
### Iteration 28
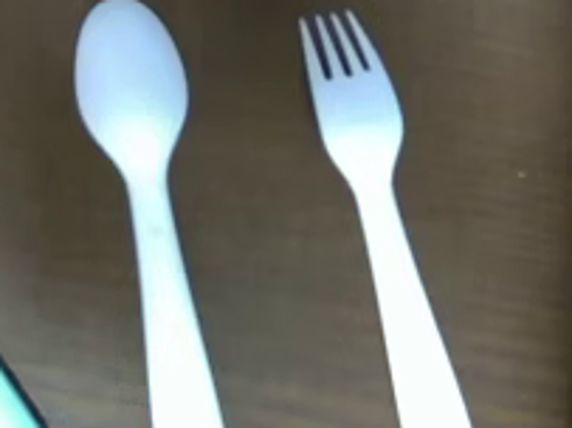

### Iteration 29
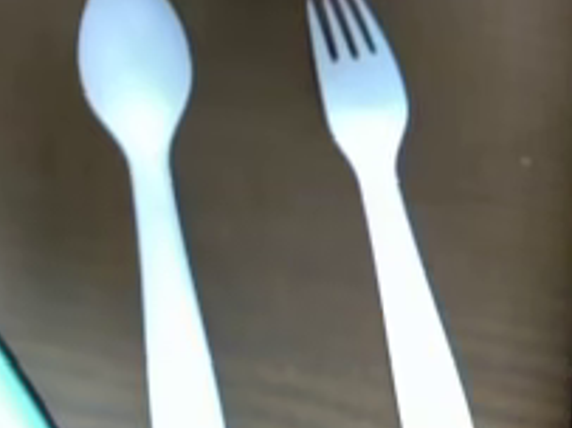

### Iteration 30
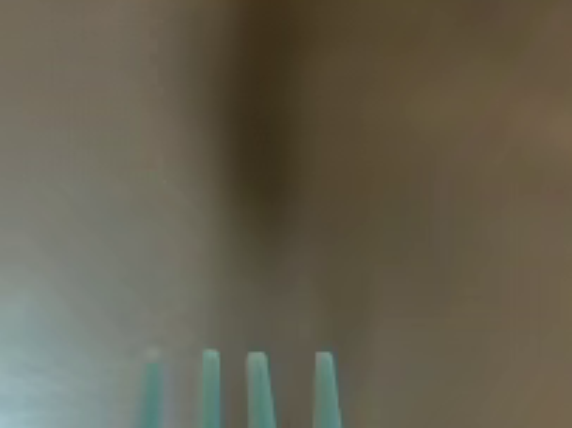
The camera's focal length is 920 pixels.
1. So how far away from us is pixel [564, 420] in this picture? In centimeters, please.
22.4 centimetres
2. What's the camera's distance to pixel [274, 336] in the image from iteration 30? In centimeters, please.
21.3 centimetres
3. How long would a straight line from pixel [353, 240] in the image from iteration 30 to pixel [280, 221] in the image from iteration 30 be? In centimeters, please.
1.8 centimetres
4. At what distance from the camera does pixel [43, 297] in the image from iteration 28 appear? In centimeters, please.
27.3 centimetres
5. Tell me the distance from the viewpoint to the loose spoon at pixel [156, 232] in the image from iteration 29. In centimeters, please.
27.9 centimetres
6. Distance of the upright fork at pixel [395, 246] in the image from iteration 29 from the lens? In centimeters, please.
29.2 centimetres
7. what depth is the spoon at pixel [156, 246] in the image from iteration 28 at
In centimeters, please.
28.0 centimetres
